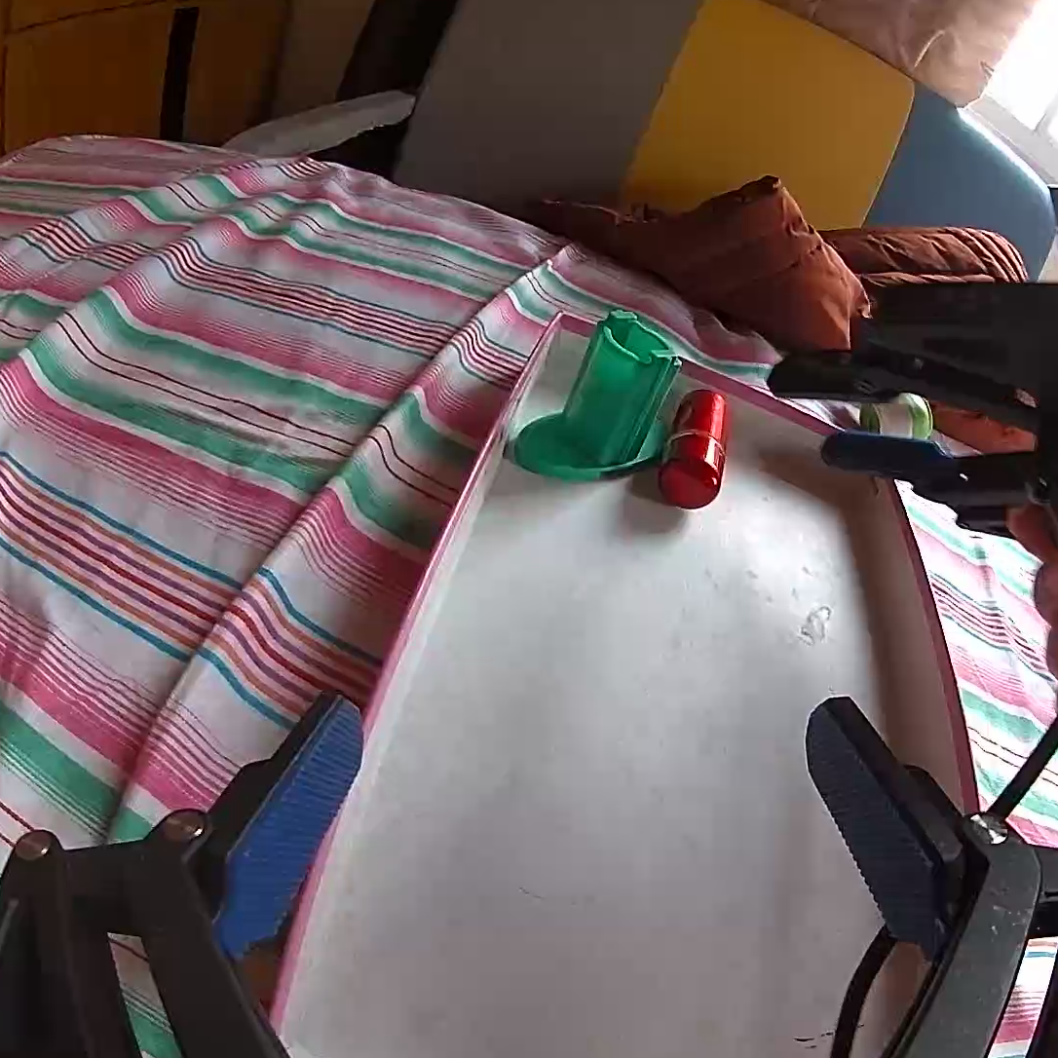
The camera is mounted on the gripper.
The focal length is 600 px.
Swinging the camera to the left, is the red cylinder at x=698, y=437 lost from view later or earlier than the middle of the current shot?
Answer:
earlier
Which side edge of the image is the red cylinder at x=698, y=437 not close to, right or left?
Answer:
left
